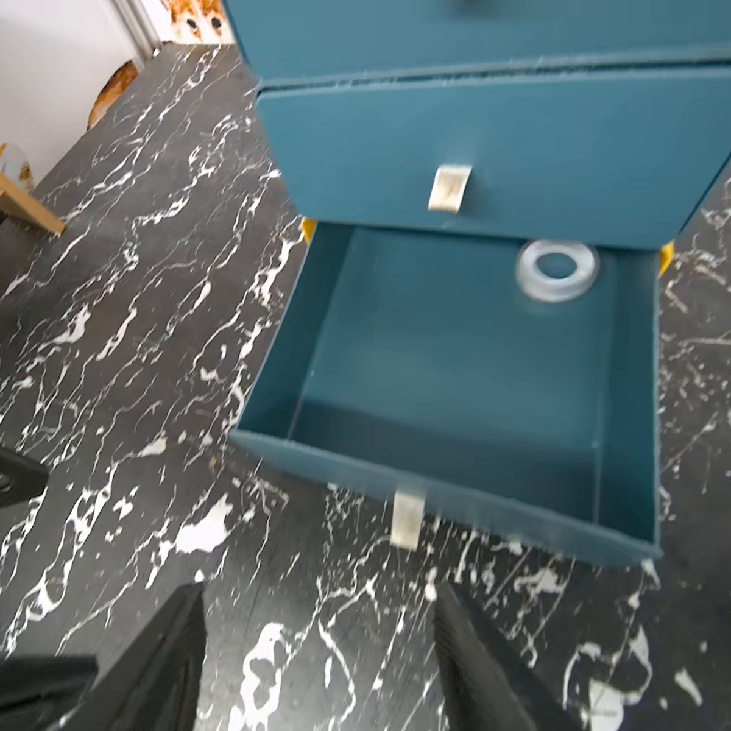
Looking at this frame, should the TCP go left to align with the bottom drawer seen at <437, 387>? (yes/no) no
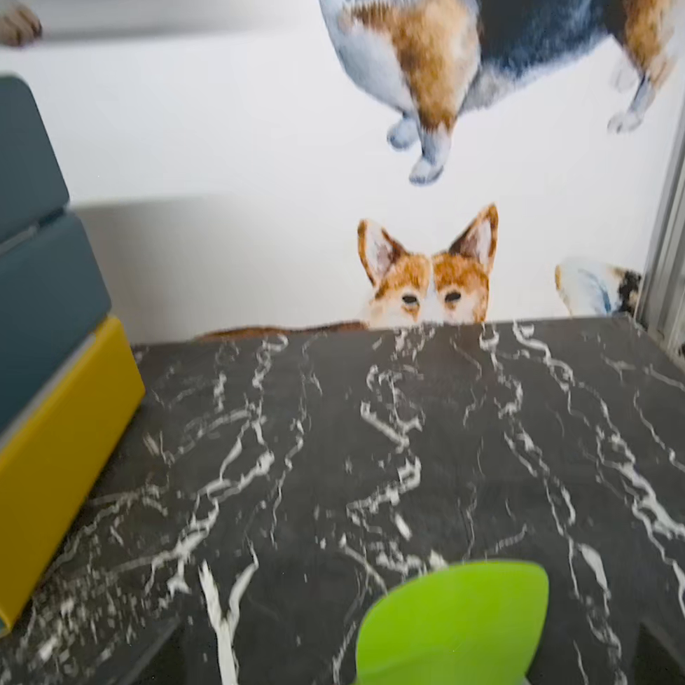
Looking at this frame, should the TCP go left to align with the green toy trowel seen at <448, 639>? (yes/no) no
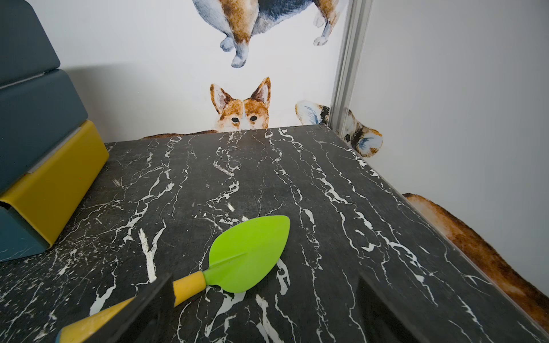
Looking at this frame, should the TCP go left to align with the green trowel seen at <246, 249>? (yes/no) yes
